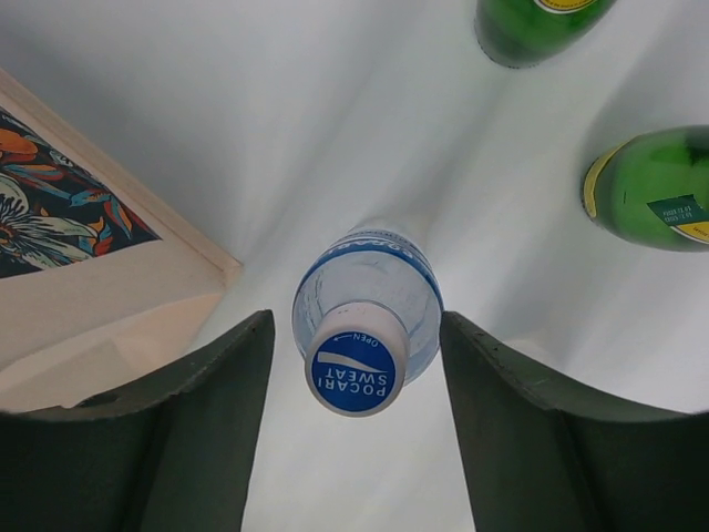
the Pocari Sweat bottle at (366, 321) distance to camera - 12.3 centimeters
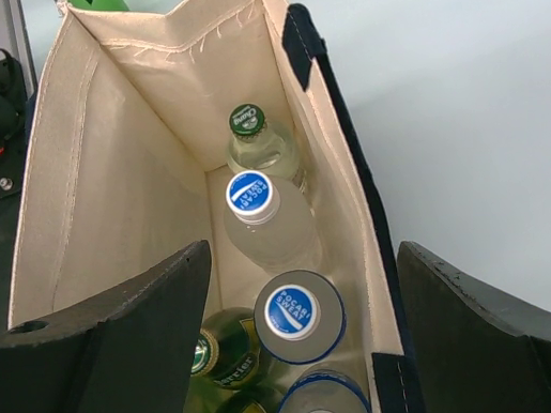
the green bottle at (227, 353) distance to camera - 29.2 centimeters
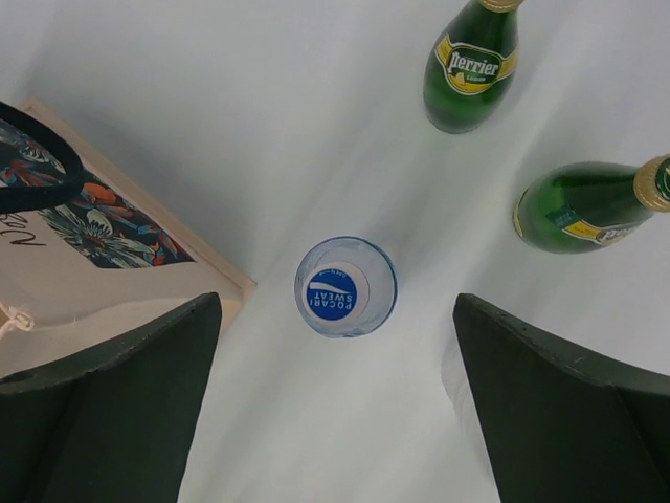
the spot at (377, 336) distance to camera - 39.4 centimeters
